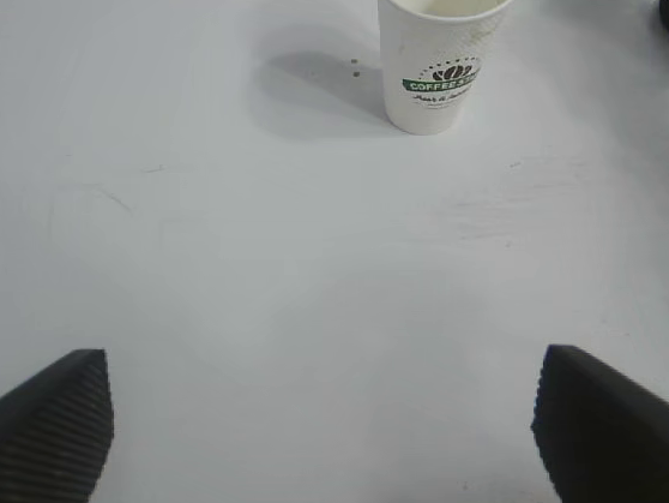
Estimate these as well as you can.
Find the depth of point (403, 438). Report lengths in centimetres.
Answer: 34.9 cm
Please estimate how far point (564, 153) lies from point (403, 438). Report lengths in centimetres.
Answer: 23.3 cm
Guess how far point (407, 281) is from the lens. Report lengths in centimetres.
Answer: 39.4 cm
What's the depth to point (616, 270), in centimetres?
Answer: 39.8 cm
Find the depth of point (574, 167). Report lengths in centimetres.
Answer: 43.6 cm
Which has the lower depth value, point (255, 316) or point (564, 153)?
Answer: point (255, 316)
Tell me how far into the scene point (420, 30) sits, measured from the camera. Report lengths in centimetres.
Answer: 34.4 cm
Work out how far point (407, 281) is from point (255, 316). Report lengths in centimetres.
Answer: 9.8 cm
